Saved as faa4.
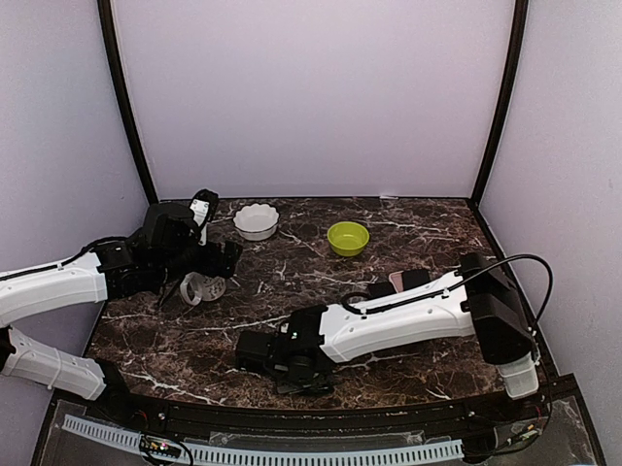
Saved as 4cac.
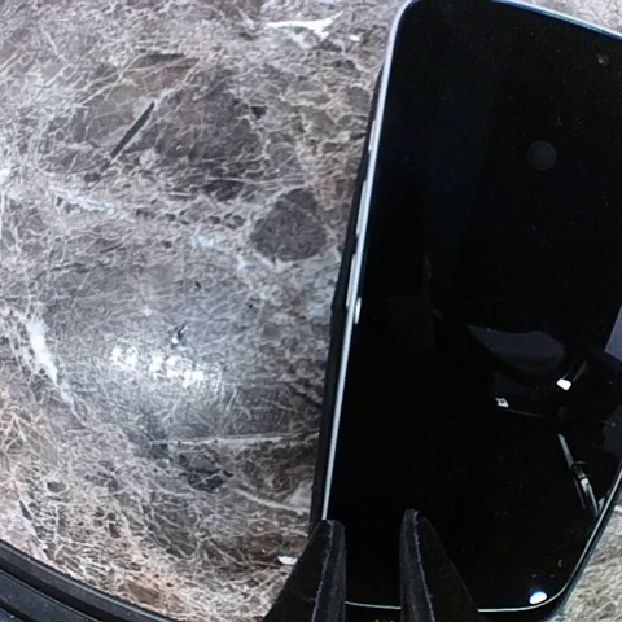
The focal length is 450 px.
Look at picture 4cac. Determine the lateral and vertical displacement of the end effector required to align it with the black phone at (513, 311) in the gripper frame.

Jog 29 millimetres right and 49 millimetres up.

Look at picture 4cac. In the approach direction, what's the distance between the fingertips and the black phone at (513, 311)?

18 millimetres in the pointing direction.

